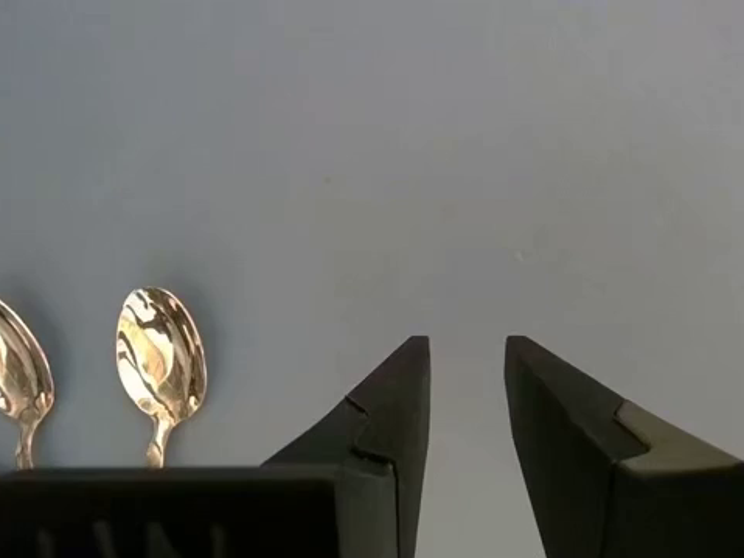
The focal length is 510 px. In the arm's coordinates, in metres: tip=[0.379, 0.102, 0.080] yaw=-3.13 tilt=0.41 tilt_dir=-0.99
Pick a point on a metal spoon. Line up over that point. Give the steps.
Metal spoon: at (159, 342)
Going straight down, the gripper lands at: (512, 325)
Error right in the picture ≈ -0.122 m
Error up in the picture ≈ -0.007 m
Picture right, in the arm's axes = (cos(yaw), sin(yaw)) = (cos(-3.13), sin(-3.13)) = (-1.000, -0.012)
Picture up, in the arm's axes = (-sin(yaw), cos(yaw)) = (0.012, -1.000)
Move = error right · picture right + error up · picture up = -0.122 · (-1.000, -0.012) + (-0.007) · (0.012, -1.000) = (0.122, 0.008) m
New position = tip + move = (0.379, 0.102) + (0.122, 0.008) = (0.501, 0.110) m
Length of the move = √(0.122² + 0.008²) = 0.122 m
Lined up to begin with (within 0.02 m)? 0.122 ≥ 0.02, so no
